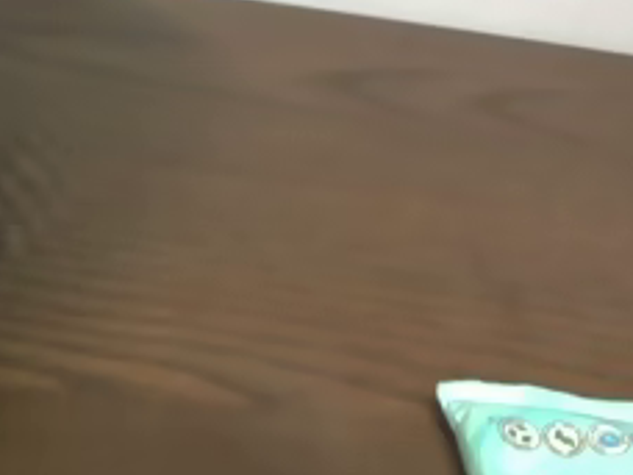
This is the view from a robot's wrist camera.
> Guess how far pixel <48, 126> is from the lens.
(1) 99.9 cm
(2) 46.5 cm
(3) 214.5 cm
(2) 46.5 cm
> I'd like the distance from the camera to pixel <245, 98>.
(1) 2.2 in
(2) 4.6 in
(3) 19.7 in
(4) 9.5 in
(3) 19.7 in
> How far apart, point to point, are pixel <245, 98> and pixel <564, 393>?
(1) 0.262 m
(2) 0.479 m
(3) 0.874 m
(1) 0.262 m
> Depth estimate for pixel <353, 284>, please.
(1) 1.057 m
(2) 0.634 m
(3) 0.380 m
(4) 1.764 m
(3) 0.380 m
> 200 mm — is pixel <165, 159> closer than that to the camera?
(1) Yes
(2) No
(2) No
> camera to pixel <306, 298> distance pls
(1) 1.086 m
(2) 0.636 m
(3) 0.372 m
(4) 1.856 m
(3) 0.372 m
